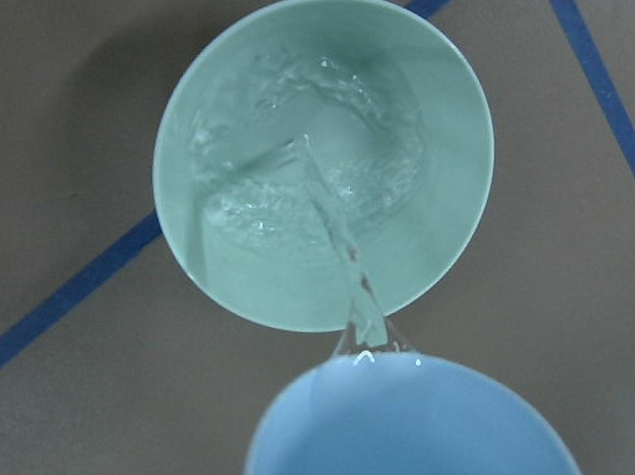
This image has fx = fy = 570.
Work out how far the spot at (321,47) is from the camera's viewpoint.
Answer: 21.1 centimetres.
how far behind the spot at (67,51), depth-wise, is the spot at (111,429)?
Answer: About 5.8 centimetres.
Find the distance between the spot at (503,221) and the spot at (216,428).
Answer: It comes to 16.9 centimetres.
